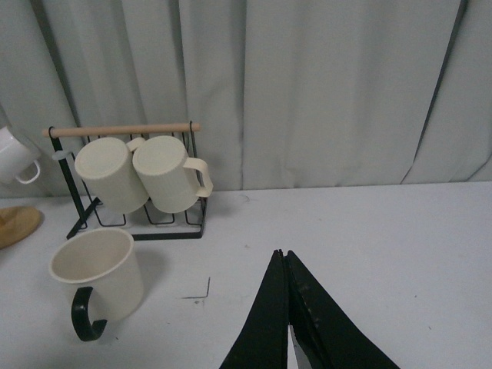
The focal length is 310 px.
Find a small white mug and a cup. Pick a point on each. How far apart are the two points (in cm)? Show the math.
Small white mug: pixel (103, 161), depth ≈ 41.6 cm
Cup: pixel (94, 265), depth ≈ 41.4 cm
Difference in the image plane ≈ 14.2 cm
Depth difference = 41.6 − 41.4 = 0.2 cm
Straight-line distance = √(difference in the image plane² + depth difference²) = √(14.2² + 0.2²) = 14.2 cm
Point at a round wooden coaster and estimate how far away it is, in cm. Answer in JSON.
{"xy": [19, 221], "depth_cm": 54.9}
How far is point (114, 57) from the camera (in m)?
0.472
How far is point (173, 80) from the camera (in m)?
0.485
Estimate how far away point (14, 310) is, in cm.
39.7
